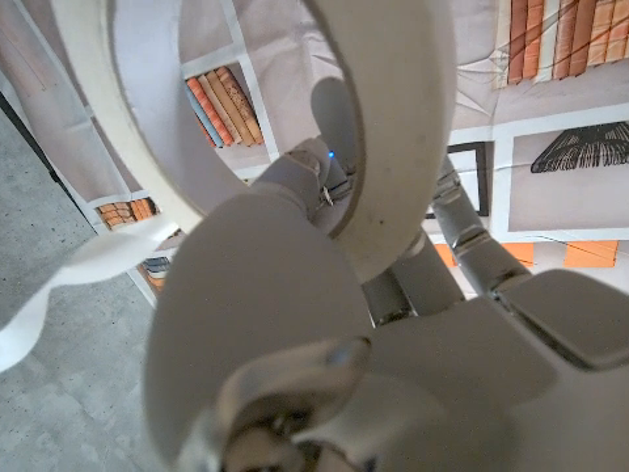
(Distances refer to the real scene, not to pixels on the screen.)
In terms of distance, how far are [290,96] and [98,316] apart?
874 mm

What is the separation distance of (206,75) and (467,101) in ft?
1.213

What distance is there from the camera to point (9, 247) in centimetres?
74.2

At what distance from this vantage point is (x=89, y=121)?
593 millimetres

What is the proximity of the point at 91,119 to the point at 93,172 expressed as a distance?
0.122 meters

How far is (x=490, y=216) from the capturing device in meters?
0.392

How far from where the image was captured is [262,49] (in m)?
0.405

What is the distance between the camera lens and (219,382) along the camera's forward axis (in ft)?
0.136

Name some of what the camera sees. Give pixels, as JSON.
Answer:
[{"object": "strip", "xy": [42, 308]}, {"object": "roll", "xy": [381, 131]}]

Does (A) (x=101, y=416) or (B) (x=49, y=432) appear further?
(A) (x=101, y=416)

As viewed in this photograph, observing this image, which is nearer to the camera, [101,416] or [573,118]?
[573,118]

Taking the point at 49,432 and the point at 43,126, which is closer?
the point at 43,126

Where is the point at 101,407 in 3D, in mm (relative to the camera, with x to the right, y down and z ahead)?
(-628, 468, 907)

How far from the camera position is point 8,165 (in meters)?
0.745

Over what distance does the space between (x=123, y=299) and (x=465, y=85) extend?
1076 millimetres

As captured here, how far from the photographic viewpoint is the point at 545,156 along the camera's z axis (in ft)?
1.101

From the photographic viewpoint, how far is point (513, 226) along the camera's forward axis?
386 millimetres

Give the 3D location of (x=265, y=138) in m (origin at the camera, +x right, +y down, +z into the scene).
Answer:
(-0.075, -0.141, 0.470)
